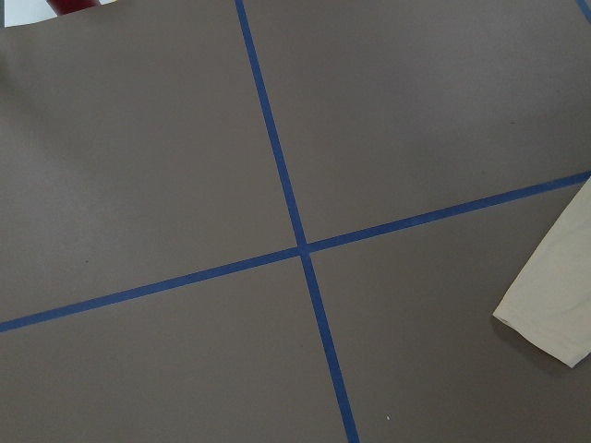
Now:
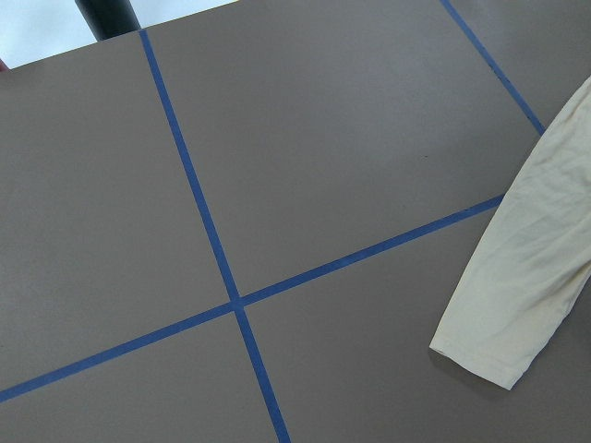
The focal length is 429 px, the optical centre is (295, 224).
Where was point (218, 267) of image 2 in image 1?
[288, 212]
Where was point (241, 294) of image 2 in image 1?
[308, 241]
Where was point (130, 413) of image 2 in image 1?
[196, 337]
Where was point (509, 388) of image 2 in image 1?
[571, 365]
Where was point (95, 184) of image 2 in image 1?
[178, 121]
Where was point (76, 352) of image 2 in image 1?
[151, 275]
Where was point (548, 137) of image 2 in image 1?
out of view
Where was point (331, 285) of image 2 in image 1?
[399, 243]
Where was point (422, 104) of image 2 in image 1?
[515, 68]
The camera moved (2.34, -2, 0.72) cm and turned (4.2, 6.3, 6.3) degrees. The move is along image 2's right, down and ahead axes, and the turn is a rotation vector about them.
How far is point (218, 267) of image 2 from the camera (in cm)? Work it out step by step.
In image 1: (288, 212)
Lens distortion: small
Without the rotation = (288, 212) rotated by (-4.2, -6.3, -6.3) degrees = (241, 247)
Shift in x = 241 - 218 = 23 px
Pixels from centre = 241 - 295 = -54 px
Depth = (focal length × move right - pixels from centre × move ahead) / shift = (429 × 2.34 - (-54) × 0.72) / 23 = (1003.86 - (-38.88)) / 23 = 1042.74 / 23 = 45.3 cm
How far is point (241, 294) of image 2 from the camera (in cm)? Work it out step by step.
In image 1: (308, 241)
Lens distortion: small
Without the rotation = (308, 241) rotated by (-4.2, -6.3, -6.3) degrees = (264, 274)
Shift in x = 264 - 241 = 23 px
Pixels from centre = 264 - 295 = -31 px
Depth = (focal length × move right - pixels from centre × move ahead) / shift = (429 × 2.34 - (-31) × 0.72) / 23 = (1003.86 - (-22.32)) / 23 = 1026.18 / 23 = 44.6 cm
